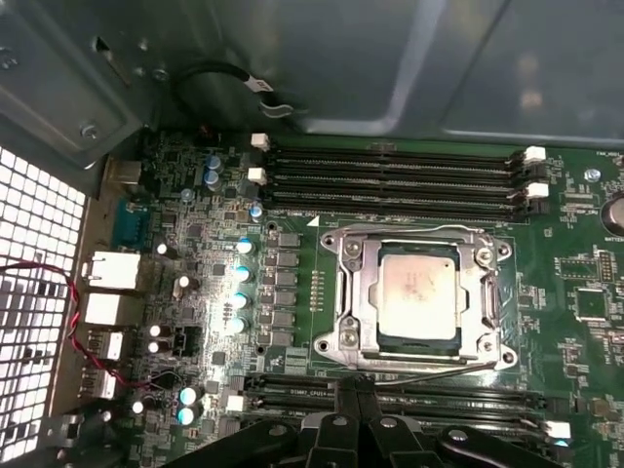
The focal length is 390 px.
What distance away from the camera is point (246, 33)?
158 mm

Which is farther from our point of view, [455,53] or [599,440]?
[599,440]

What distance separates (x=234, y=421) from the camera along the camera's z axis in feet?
0.610

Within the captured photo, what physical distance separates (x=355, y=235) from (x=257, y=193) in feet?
0.187

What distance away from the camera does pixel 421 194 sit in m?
0.214

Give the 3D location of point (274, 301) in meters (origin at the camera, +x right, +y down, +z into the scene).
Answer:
(-0.019, 0.031, 0.201)

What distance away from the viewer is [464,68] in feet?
0.542

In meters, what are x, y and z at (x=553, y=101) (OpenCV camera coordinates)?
(0.117, -0.067, 0.184)

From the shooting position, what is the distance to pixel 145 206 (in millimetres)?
219

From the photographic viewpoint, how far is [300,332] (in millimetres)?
202

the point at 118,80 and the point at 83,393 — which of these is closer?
the point at 118,80

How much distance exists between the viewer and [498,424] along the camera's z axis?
18.6 cm

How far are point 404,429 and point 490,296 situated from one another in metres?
0.119

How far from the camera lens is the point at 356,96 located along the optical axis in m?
0.196

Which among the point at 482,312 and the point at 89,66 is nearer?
the point at 89,66

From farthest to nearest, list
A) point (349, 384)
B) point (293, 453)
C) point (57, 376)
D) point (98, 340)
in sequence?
point (98, 340) → point (57, 376) → point (349, 384) → point (293, 453)

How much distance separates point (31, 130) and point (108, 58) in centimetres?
3.9

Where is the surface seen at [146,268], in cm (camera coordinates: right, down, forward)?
(-8.2, 1.4, 19.4)

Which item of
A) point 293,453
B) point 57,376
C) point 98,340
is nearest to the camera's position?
point 293,453

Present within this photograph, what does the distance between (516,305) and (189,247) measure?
0.178m

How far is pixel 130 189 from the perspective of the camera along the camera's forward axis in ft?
0.671

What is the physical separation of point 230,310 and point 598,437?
19.3cm

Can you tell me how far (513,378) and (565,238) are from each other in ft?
0.267
